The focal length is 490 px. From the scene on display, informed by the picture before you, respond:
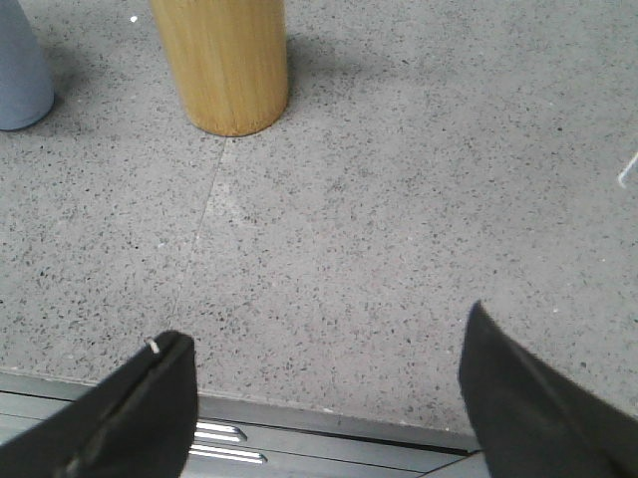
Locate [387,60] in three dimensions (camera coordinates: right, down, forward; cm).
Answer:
(5.8, -13.5, 39.7)

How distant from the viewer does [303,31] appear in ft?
1.366

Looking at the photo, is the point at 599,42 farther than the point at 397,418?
Yes

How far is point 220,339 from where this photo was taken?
27.9 cm

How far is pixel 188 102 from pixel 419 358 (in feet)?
0.739

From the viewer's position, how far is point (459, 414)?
0.842 ft

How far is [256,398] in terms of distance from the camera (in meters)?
0.261

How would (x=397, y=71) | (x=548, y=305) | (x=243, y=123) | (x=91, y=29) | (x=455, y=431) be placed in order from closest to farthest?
1. (x=455, y=431)
2. (x=548, y=305)
3. (x=243, y=123)
4. (x=397, y=71)
5. (x=91, y=29)

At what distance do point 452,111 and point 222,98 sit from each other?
16.9 centimetres

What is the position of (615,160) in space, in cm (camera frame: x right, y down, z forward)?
(20.7, -4.6, 34.2)

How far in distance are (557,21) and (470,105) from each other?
131 mm

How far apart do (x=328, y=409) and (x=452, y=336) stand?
3.18 inches

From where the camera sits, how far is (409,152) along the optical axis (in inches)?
13.67

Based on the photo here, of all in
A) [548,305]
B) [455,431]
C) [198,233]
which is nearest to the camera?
[455,431]

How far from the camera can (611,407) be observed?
0.252ft

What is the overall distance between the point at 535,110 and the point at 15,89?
1.207ft

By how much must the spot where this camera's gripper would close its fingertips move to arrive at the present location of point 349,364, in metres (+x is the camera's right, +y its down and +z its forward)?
(0.016, 0.044, 0.154)

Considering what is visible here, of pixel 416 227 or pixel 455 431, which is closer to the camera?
pixel 455 431

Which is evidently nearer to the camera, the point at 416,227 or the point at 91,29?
the point at 416,227

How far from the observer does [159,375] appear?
0.094 metres

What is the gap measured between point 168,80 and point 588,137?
31.5cm

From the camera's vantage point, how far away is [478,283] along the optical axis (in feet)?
0.968

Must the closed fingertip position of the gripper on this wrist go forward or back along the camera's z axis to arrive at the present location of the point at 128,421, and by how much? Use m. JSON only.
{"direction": "back", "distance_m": 0.035}

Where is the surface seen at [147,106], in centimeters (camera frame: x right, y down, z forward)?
(-12.7, -9.2, 37.3)

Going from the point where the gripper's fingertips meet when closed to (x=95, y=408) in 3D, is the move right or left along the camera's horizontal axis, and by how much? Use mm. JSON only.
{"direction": "left", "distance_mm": 39}

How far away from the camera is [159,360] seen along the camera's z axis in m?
0.096

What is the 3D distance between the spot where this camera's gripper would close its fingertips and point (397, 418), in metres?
0.159
